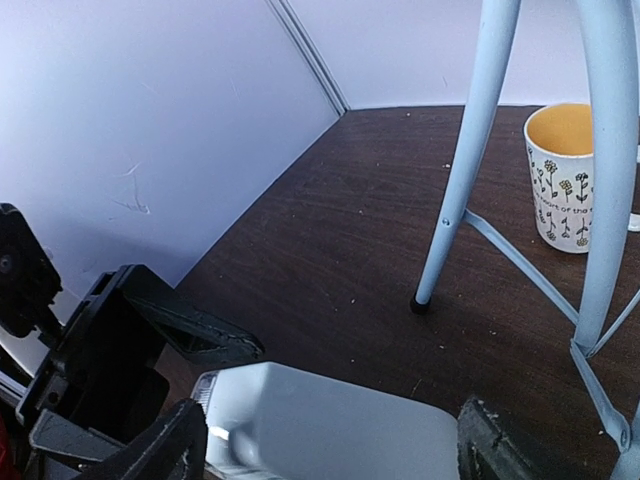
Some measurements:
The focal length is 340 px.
Operator: The surface at (507, 199) and the surface at (378, 214): distance (millimetres)?
Robot: About 174 millimetres
Operator: Relative to the camera, is the surface at (465, 44) nearer than the surface at (218, 37)?
Robot: Yep
Operator: Answer this for the image: the surface at (370, 386) closer to the camera than the surface at (580, 352)?
Robot: Nope
Operator: The surface at (507, 199) closer than the surface at (378, 214)?
Robot: Yep
Operator: Estimate how far from the lens the surface at (166, 88) is. In millimetres, please.
Robot: About 562 millimetres
